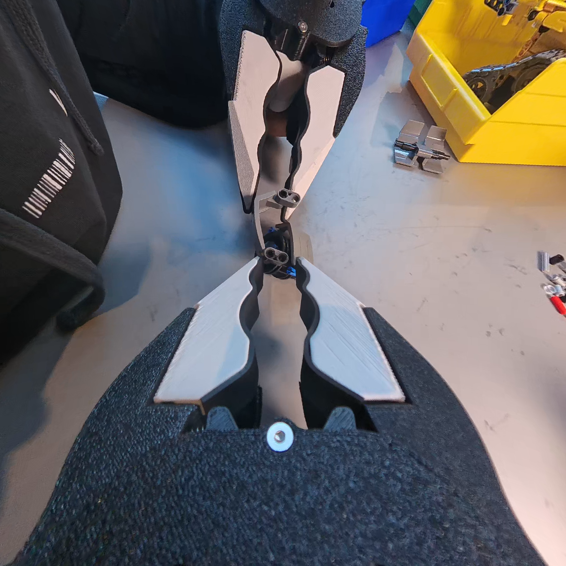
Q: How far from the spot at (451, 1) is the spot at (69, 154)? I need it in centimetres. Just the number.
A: 46.1
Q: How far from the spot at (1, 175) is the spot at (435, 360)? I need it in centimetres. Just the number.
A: 26.8
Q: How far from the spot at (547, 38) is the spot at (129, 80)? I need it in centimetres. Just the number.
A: 44.7
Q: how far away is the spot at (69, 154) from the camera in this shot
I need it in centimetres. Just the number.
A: 13.8
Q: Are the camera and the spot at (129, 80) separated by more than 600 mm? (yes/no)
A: no
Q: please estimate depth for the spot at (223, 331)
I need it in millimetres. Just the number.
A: 83
